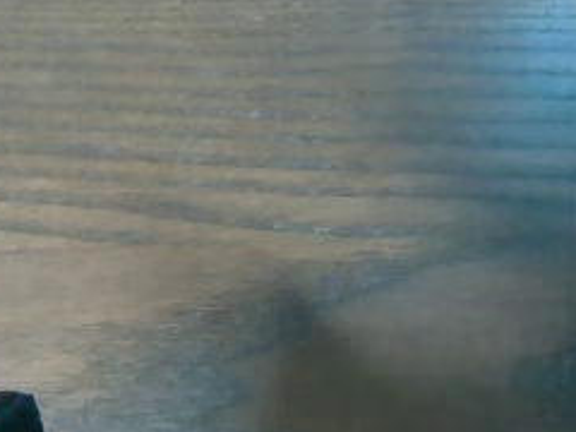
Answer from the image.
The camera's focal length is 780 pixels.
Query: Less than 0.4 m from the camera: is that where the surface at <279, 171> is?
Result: Yes.
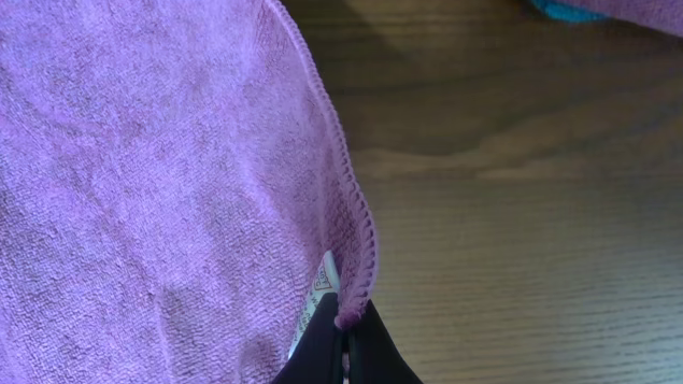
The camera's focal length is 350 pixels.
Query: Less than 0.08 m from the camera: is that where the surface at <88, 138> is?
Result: No.
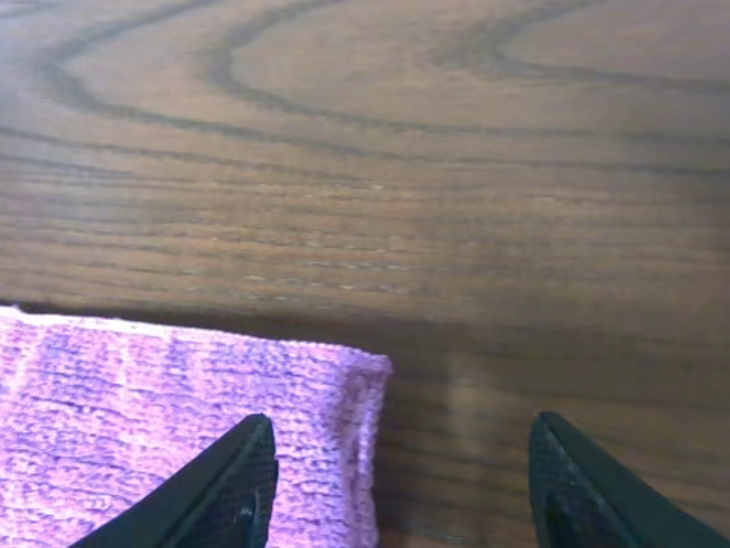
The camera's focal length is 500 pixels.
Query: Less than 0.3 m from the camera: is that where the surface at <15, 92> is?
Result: Yes.
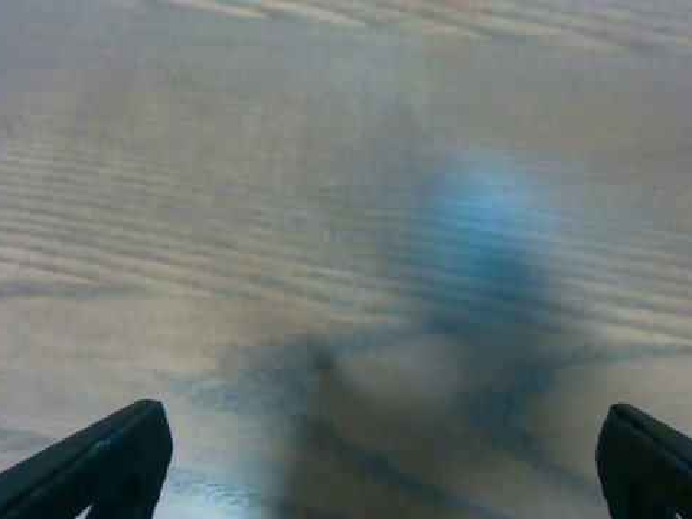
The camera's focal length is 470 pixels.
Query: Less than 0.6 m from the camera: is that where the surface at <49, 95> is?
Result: Yes.
